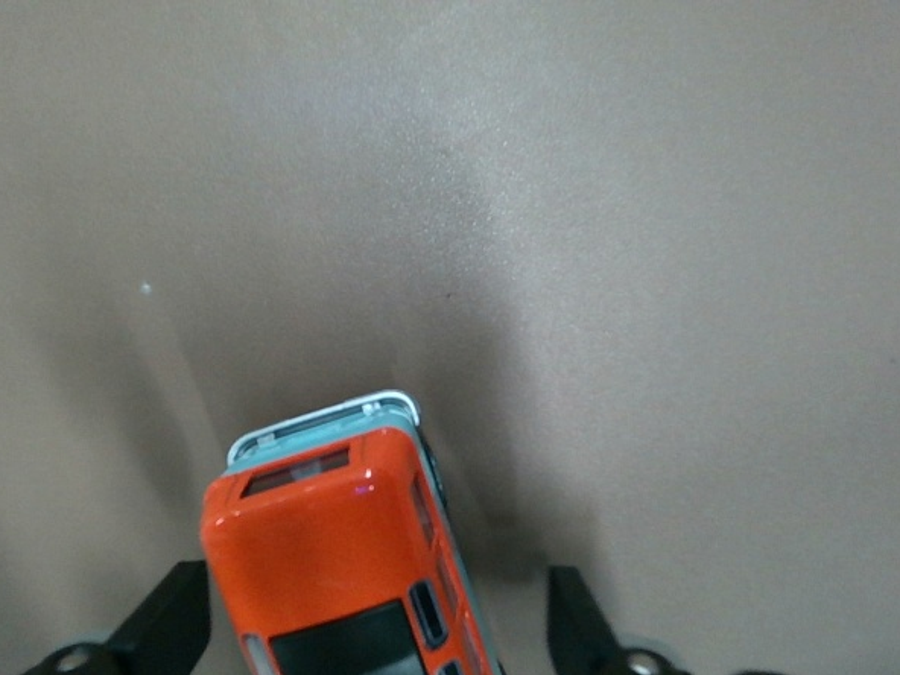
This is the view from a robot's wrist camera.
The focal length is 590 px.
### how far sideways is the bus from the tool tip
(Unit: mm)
5 left

